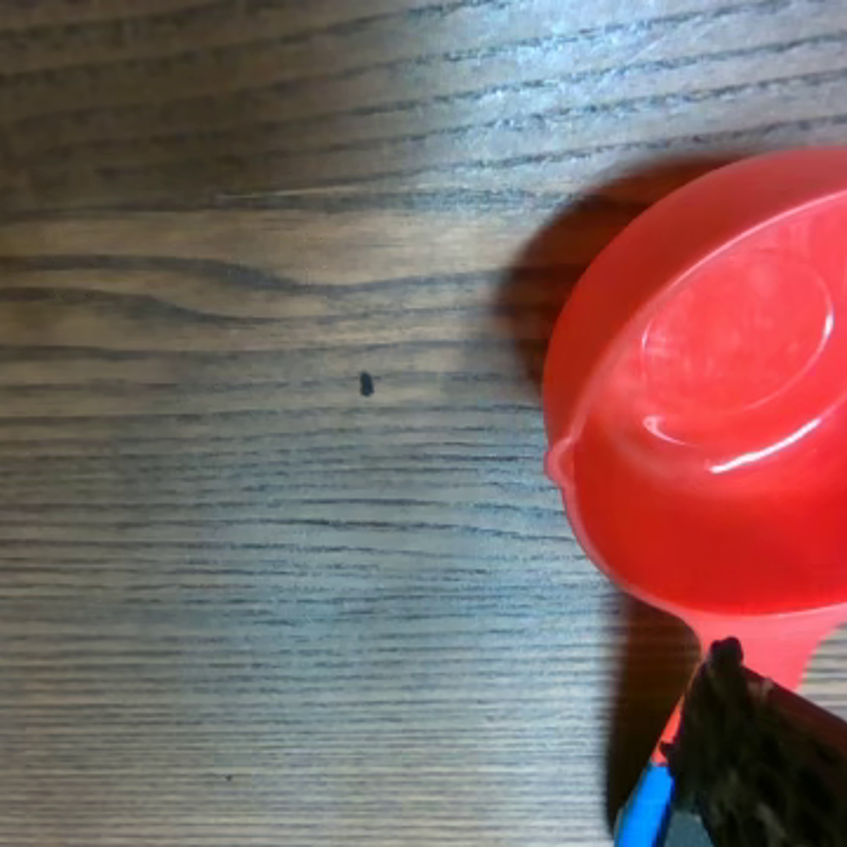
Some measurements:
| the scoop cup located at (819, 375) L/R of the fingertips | right |
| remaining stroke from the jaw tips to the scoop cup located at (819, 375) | 1.5in |
